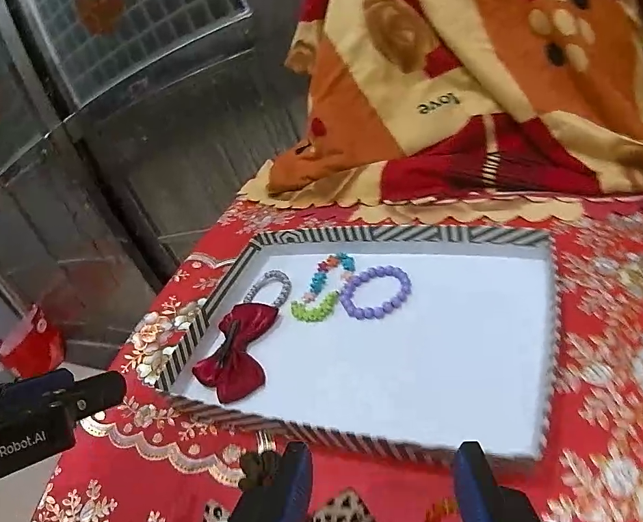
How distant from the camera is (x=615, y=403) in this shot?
237 mm

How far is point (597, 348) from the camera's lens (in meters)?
0.28

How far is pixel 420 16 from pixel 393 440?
56.1cm

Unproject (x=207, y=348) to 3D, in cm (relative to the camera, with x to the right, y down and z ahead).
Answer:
(-12.0, 8.7, 42.3)

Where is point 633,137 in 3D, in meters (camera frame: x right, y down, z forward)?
(0.389, -0.186, 0.424)

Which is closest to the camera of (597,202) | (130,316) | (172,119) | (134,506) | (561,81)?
(134,506)

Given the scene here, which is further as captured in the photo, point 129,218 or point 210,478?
point 129,218

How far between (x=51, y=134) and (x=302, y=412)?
3.915ft

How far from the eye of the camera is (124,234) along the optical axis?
1.30 meters

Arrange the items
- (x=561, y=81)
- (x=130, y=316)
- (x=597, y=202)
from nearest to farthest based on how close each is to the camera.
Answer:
(x=597, y=202) → (x=561, y=81) → (x=130, y=316)

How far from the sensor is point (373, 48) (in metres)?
0.56

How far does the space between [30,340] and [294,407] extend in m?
2.42

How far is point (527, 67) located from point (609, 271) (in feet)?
1.01

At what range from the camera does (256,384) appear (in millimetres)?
360

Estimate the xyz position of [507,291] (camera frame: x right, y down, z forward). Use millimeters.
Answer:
(166, 23, 354)

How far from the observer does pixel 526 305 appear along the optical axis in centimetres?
33.4

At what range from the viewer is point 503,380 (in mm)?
287

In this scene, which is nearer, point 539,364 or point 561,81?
point 539,364

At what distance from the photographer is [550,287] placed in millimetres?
324

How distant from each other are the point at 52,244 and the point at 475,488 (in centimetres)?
191.6

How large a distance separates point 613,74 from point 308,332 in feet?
1.73

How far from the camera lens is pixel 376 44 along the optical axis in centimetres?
55.6

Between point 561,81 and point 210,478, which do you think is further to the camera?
point 561,81
